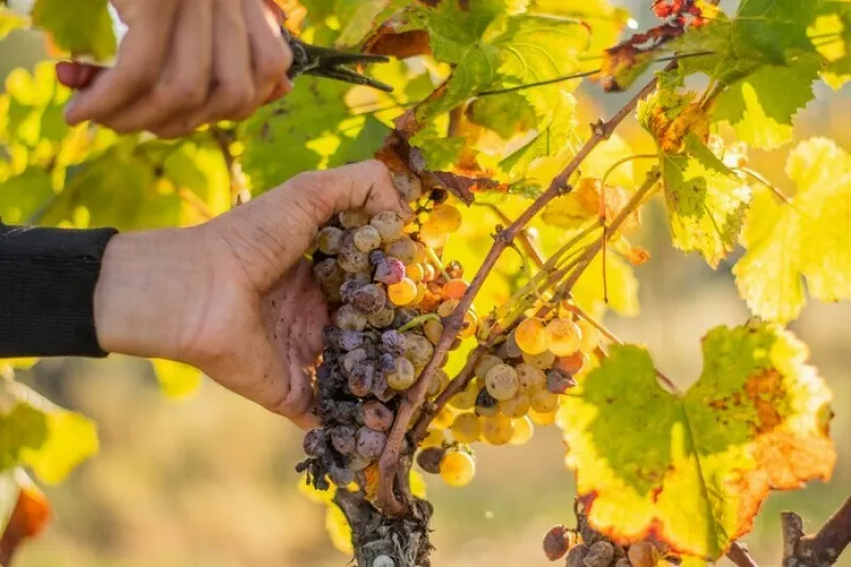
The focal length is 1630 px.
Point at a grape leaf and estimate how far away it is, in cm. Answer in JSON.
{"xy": [697, 439], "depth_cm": 76.9}
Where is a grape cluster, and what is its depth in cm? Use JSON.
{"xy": [377, 332], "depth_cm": 81.9}
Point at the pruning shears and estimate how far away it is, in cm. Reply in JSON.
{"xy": [302, 64], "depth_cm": 85.4}
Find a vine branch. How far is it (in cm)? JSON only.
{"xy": [469, 295], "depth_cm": 79.8}
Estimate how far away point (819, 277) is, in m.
0.833
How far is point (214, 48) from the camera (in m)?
0.769
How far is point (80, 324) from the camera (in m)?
0.850
